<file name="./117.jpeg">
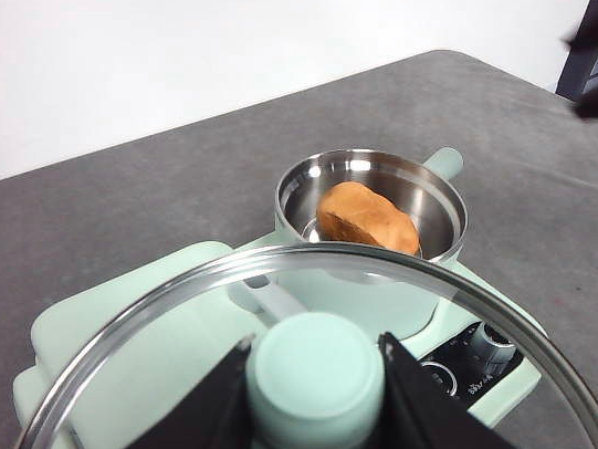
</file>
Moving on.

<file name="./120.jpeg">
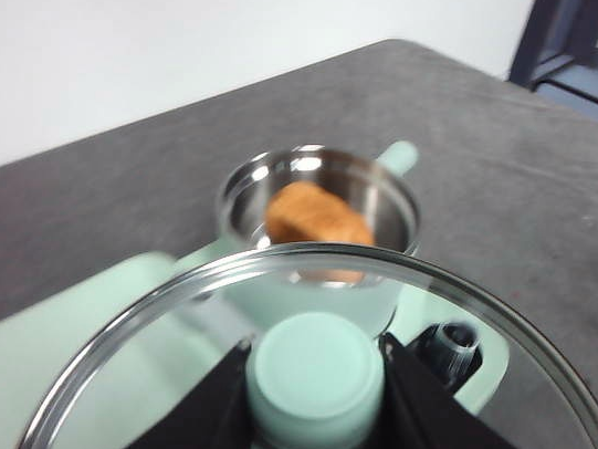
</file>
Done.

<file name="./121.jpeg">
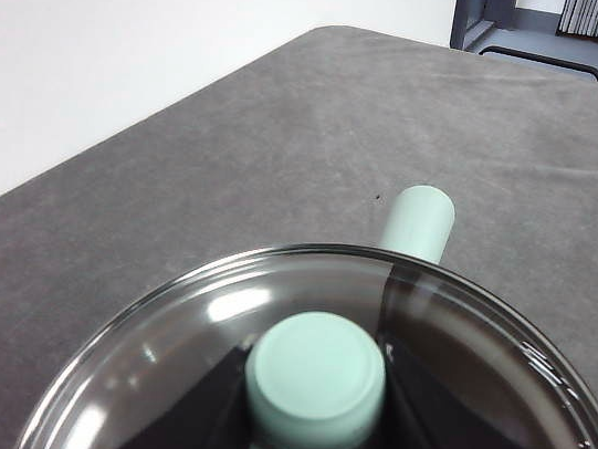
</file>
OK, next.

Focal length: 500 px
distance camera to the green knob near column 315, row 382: 103 mm
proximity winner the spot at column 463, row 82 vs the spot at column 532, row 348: The spot at column 532, row 348
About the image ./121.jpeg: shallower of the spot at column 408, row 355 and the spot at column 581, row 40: The spot at column 408, row 355
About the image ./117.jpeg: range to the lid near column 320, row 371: 99 mm
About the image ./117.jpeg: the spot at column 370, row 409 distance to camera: 95 mm
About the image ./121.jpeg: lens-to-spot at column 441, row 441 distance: 75 mm
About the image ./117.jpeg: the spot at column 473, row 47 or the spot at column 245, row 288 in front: The spot at column 245, row 288
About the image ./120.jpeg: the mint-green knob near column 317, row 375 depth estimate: 99 mm
